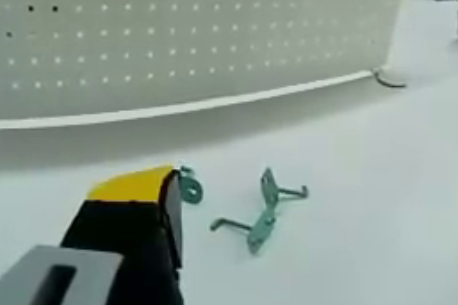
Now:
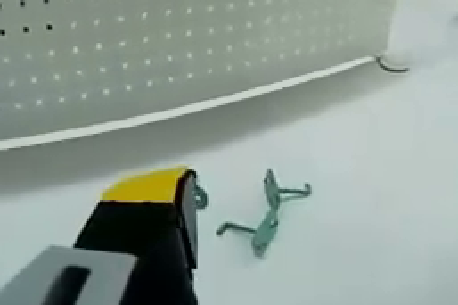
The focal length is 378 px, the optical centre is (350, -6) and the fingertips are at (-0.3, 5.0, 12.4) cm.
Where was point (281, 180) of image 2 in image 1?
[279, 180]
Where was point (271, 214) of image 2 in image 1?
[268, 212]
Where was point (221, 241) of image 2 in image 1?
[215, 237]
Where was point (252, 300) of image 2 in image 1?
[247, 297]
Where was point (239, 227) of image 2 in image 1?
[234, 223]
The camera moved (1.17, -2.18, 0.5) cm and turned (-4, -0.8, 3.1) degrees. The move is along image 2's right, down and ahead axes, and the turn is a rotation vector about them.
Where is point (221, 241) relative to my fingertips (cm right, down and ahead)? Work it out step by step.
In image 1: (215, 237)
Lens distortion: too large to triangulate
Depth by eye: about 23.8 cm
Right of the camera: about -10.1 cm
Down from the camera: about 19.5 cm
From the fingertips = (right, down, depth) - fingertips = (-10.1, 19.5, 23.8) - (-0.3, 5.0, 12.4) = (-9.8, 14.5, 11.4) cm
Is that point where the fingertips would close? no
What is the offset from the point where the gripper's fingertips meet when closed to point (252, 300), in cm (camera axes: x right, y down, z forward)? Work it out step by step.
In image 1: (247, 297)
Lens distortion: too large to triangulate
Depth by eye: about 19.1 cm
Right of the camera: about -6.8 cm
Down from the camera: about 21.2 cm
From the fingertips = (right, down, depth) - fingertips = (-6.8, 21.2, 19.1) - (-0.3, 5.0, 12.4) = (-6.5, 16.2, 6.7) cm
Is that point where the fingertips would close? no
